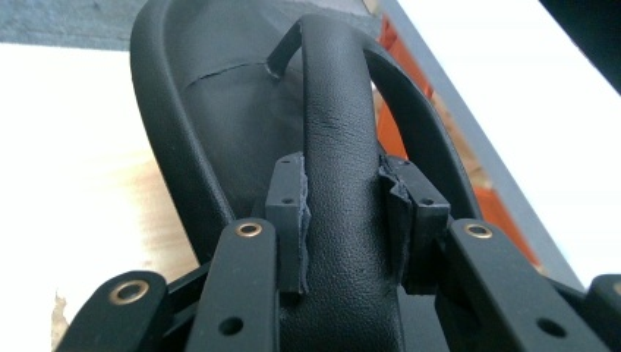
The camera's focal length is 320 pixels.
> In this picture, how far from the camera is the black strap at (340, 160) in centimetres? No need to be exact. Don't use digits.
ten centimetres
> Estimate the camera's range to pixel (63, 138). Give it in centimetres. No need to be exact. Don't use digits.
twenty-four centimetres
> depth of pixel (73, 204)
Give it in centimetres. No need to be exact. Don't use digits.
twenty-two centimetres
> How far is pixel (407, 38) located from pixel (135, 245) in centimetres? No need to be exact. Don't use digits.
twenty-two centimetres
